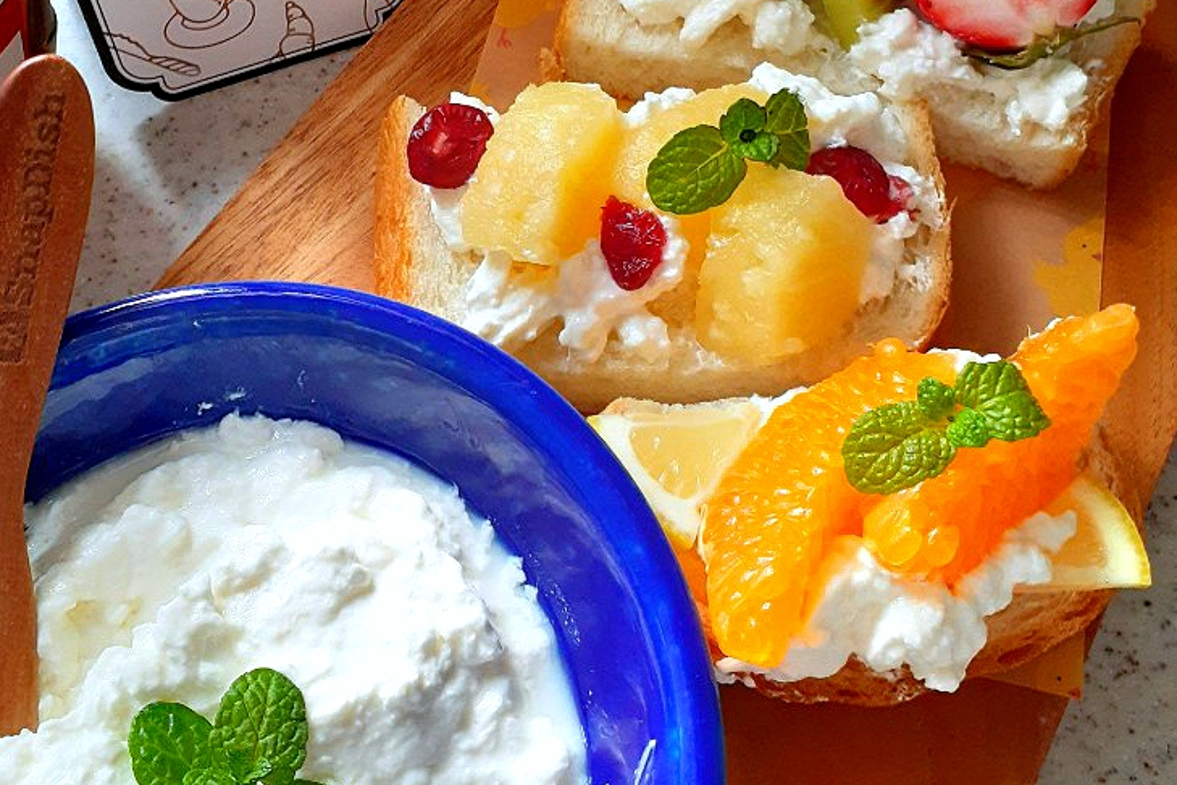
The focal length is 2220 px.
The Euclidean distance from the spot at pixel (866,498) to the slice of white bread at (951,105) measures four inches.
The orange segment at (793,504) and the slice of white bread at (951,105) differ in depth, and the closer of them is the orange segment.
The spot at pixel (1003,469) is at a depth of fifteen inches.
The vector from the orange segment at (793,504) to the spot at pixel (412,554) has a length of three inches.
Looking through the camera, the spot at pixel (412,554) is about fourteen inches away.
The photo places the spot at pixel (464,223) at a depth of seventeen inches.
